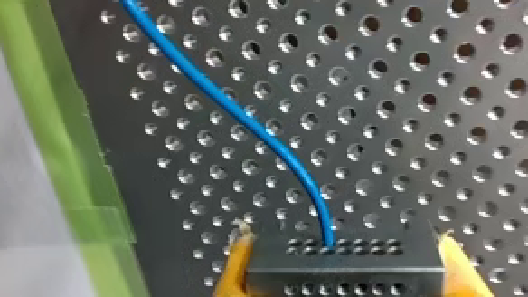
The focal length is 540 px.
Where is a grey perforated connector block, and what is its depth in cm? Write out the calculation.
Location: (377, 274)
Endpoints: (248, 274), (441, 265)
Size in pixels = sqrt((441 - 248)^2 + (274 - 265)^2) = 193 px
Actual size: about 4.0 cm
Distance = focal length * actual size / size in pixels = 540 * 4.0 / 193 = 11.2 cm
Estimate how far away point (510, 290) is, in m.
0.294
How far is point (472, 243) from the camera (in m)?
0.287
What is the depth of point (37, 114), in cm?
31.0
